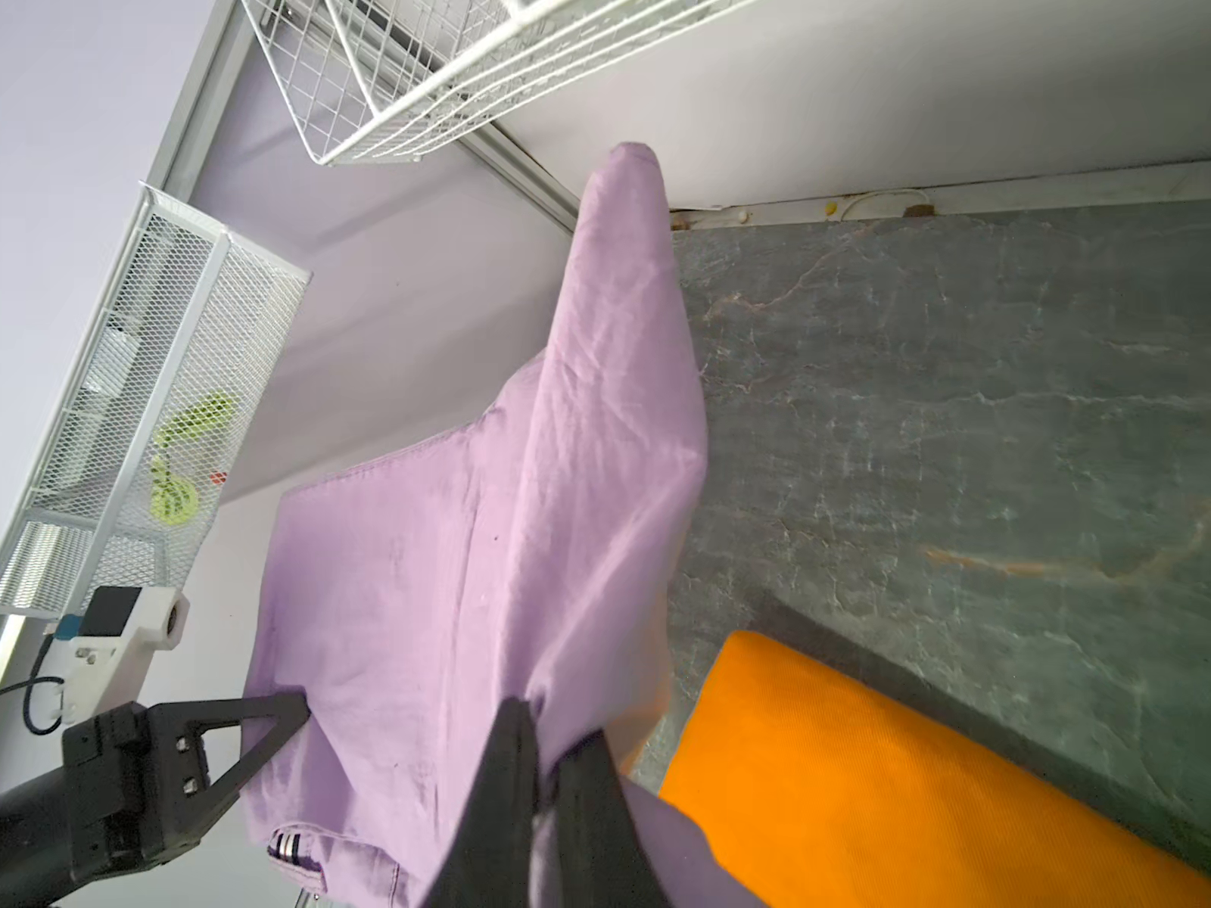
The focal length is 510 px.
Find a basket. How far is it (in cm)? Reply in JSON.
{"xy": [198, 307], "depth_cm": 33.0}
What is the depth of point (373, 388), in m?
0.548
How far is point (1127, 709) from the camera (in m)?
0.213
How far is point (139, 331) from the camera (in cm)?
40.6
